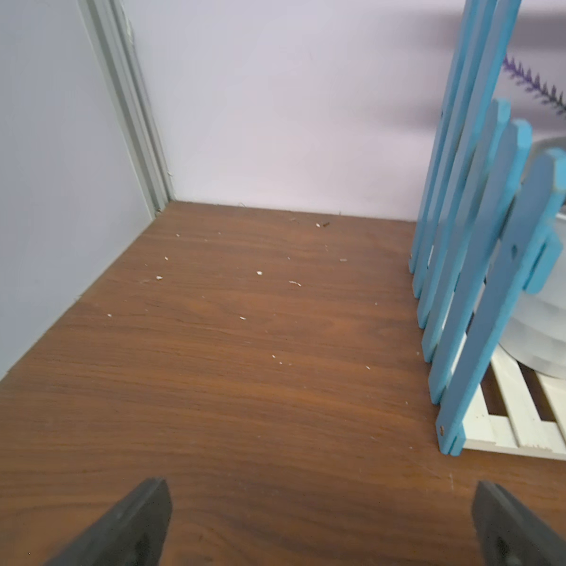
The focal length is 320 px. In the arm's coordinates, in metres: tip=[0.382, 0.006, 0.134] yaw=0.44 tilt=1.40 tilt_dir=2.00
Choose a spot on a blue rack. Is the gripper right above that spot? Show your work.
Blue rack: at (506, 294)
Where the gripper would land: below the image
Error right in the image: about 0.092 m
Error up in the image: about 0.077 m
Image right, in the arm's axes = (cos(yaw), sin(yaw)) = (cos(0.44), sin(0.44)) = (0.905, 0.426)
Image up, in the arm's axes = (-sin(yaw), cos(yaw)) = (-0.426, 0.905)
Move = error right * image right + error up * image up = 0.092 * (0.905, 0.426) + 0.077 * (-0.426, 0.905) = (0.050, 0.109) m
New position = tip + move = (0.382, 0.006) + (0.050, 0.109) = (0.432, 0.115) m
Distance to move = sqrt(0.050^2 + 0.109^2) = 0.120 m
Lined up (within 0.02 m)? 0.120 >= 0.02, so no
